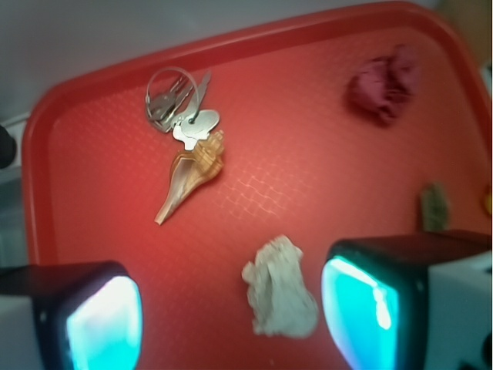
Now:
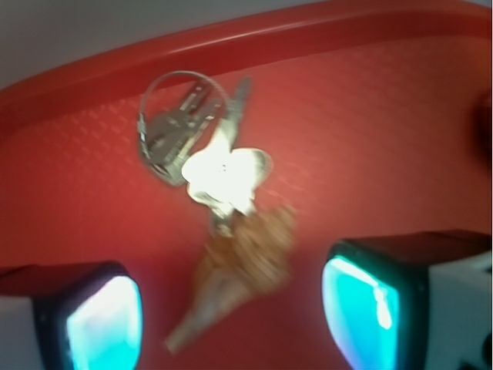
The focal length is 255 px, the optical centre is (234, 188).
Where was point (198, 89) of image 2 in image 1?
[180, 79]
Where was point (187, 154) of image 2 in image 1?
[173, 114]
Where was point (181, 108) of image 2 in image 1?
[170, 90]
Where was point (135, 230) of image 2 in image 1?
[143, 158]
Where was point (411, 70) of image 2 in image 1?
[306, 63]
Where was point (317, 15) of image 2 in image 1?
[246, 35]
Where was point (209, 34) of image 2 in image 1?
[186, 48]
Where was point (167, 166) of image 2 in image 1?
[162, 122]
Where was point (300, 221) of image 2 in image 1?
[236, 149]
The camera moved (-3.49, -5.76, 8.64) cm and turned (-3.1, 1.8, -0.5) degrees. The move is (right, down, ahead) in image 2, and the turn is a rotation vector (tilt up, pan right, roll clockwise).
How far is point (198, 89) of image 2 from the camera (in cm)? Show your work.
Same point in image 1: (180, 79)
Lens distortion: small
With the camera's turn undone = (180, 79) rotated by (3.1, -1.8, 0.5) degrees = (171, 61)
Shift in y = 61 − 89 = -28 px
Pixels from centre = 61 − 188 = -127 px
Depth = (focal length × move down − pixels from centre × move ahead) ÷ shift = (255 × (-5.76) − (-127) × 8.64) ÷ (-28) = (-1468.8 − (-1097.28)) ÷ (-28) = -371.52 ÷ (-28) = 13.3 cm
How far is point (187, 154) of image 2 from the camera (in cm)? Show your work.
Same point in image 1: (173, 114)
Lens distortion: small
With the camera's turn undone = (173, 114) rotated by (3.1, -1.8, 0.5) degrees = (164, 98)
Shift in y = 98 − 154 = -56 px
Pixels from centre = 98 − 188 = -90 px
Depth = (focal length × move down − pixels from centre × move ahead) ÷ shift = (255 × (-5.76) − (-90) × 8.64) ÷ (-56) = (-1468.8 − (-777.6)) ÷ (-56) = -691.2 ÷ (-56) = 12.3 cm
